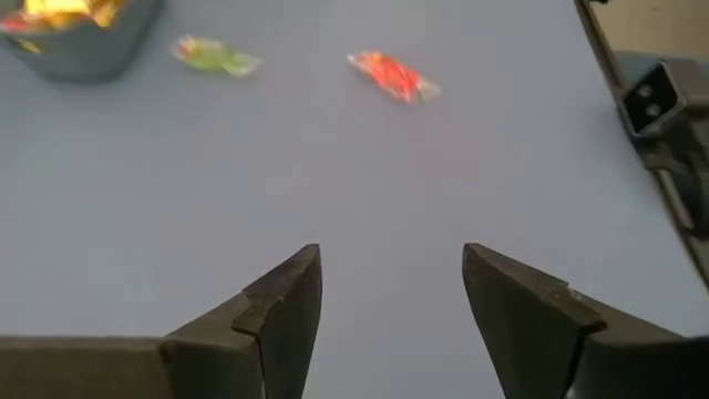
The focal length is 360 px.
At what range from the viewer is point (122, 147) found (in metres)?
0.29

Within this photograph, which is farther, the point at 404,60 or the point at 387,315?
the point at 404,60

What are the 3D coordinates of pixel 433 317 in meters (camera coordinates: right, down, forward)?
(0.049, 0.073, 0.228)

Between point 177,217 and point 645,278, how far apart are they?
1.070ft

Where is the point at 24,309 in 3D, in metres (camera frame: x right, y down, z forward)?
(-0.216, 0.069, 0.231)

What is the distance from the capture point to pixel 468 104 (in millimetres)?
303

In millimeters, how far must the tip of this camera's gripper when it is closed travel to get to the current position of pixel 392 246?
140

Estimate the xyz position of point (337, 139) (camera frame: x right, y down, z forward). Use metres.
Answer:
(-0.016, -0.051, 0.288)

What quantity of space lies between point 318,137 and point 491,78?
16.3cm

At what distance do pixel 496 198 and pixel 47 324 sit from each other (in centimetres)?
31.4

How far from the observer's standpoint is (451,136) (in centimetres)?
28.8

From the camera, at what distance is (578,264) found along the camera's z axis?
0.24 metres

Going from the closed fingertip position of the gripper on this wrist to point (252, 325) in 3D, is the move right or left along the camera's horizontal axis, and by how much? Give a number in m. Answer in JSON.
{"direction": "left", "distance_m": 0.028}

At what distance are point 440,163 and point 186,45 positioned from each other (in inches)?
9.75

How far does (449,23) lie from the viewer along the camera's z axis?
0.35 meters

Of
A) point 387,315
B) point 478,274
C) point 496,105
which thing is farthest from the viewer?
point 496,105

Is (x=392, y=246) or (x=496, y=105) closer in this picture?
(x=392, y=246)

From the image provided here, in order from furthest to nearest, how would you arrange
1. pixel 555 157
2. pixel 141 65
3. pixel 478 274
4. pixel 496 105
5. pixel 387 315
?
pixel 141 65 > pixel 496 105 > pixel 555 157 > pixel 387 315 > pixel 478 274

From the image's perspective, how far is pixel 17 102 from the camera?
30.8 cm

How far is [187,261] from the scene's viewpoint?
245 millimetres

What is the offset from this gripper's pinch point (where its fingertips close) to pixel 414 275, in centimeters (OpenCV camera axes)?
(2.8, 2.9, 13.0)

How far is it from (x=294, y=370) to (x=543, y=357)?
52mm

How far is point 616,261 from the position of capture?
24.3 cm

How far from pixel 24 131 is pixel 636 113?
49.2 centimetres

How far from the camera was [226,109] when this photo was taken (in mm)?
302

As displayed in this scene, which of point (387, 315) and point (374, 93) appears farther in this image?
point (374, 93)

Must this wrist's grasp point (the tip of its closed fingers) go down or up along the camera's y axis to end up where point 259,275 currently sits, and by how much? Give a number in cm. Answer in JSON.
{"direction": "down", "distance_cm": 2.9}
